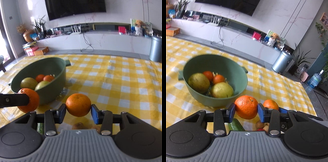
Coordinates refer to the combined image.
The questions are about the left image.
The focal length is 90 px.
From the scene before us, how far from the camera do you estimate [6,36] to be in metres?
1.801

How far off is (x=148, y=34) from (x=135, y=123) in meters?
1.825

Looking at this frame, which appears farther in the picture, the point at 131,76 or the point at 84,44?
the point at 84,44

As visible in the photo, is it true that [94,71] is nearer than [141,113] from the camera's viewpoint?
No

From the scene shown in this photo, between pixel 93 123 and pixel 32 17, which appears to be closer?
pixel 93 123

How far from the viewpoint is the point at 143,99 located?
0.742 feet

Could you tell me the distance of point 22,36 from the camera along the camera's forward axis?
6.612 ft

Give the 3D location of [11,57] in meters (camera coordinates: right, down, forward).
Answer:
(-2.094, -0.731, 2.194)

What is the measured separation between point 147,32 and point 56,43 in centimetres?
180.4

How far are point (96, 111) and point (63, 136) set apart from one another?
2.49 inches

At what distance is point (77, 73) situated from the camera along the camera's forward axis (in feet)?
1.221

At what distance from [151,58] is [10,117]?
1709 mm

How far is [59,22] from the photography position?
1735mm

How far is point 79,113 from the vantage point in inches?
5.33

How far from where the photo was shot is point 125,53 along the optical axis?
1.409m

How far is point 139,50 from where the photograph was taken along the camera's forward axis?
132.2cm

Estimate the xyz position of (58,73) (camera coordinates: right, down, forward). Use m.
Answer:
(-0.085, -0.029, 0.352)
